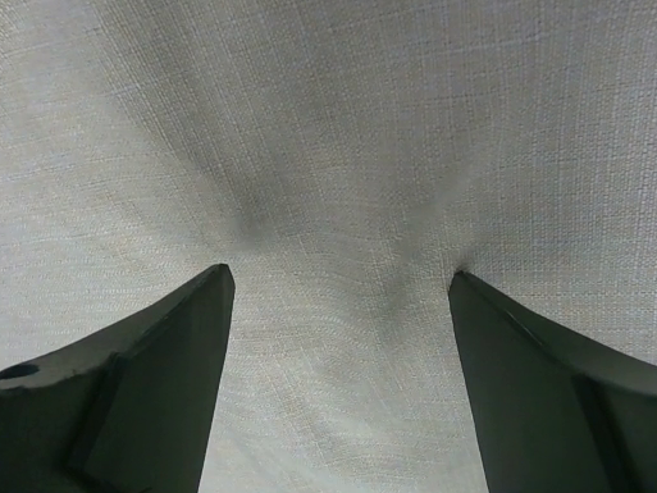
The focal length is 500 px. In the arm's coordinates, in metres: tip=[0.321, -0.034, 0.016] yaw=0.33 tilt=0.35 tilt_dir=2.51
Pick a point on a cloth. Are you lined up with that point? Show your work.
Cloth: at (350, 103)
Spot straight below the gripper: (342, 265)
Offset right in the image ≈ 0.002 m
Offset up in the image ≈ 0.053 m
Image right, in the arm's axes = (cos(yaw), sin(yaw)) = (cos(0.33), sin(0.33)) = (0.946, 0.324)
Image up, in the arm's axes = (-sin(yaw), cos(yaw)) = (-0.324, 0.946)
Move = offset right × image right + offset up × image up = 0.002 × (0.946, 0.324) + 0.053 × (-0.324, 0.946) = (-0.015, 0.051) m
New position = tip + move = (0.321, -0.034) + (-0.015, 0.051) = (0.306, 0.017) m
Length of the move = √((-0.015)² + 0.051²) = 0.053 m
Lined up (within 0.02 m)? 0.053 ≥ 0.02, so no
